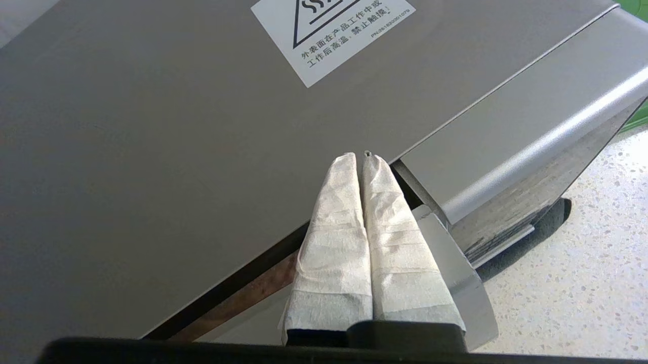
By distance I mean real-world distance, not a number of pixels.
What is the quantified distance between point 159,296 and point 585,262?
14.71 inches

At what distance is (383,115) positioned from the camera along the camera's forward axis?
0.122m

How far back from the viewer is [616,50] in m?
0.100

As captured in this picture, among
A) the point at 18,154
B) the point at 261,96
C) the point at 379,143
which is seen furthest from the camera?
the point at 18,154

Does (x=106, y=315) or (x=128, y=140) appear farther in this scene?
(x=128, y=140)

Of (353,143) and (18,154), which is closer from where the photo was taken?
(353,143)

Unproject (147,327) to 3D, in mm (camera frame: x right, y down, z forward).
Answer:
(-69, 57, 127)

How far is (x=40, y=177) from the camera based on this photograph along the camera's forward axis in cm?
18.8

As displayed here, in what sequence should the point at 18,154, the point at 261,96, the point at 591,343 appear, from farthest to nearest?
the point at 591,343 > the point at 18,154 > the point at 261,96

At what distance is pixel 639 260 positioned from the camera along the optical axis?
0.302 m

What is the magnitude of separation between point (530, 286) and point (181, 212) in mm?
340

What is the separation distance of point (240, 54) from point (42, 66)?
0.181 m

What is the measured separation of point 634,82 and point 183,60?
19.1 cm

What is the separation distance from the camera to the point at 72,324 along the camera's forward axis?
5.46 inches

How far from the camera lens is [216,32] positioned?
0.568 ft

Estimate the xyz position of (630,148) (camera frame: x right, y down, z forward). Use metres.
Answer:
(0.318, -0.037, 0.333)

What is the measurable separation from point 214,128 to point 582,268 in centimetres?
36.2

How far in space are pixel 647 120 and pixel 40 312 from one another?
509 millimetres

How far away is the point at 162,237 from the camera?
136mm

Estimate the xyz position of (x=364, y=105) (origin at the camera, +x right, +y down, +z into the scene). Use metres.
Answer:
(0.016, -0.030, 0.126)

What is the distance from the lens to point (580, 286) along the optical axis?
310mm

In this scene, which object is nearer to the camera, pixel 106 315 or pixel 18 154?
pixel 106 315

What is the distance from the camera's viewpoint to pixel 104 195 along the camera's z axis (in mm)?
162
